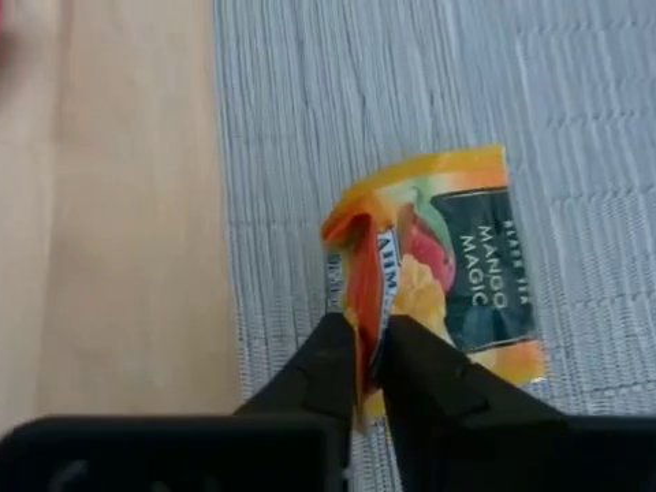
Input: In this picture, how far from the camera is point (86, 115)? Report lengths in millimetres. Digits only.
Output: 124
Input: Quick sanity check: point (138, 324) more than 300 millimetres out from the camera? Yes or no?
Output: no
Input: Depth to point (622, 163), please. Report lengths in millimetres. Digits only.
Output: 135
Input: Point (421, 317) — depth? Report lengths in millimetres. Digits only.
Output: 105
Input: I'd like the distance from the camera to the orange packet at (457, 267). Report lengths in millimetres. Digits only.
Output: 110
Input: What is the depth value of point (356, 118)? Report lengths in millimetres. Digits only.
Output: 130
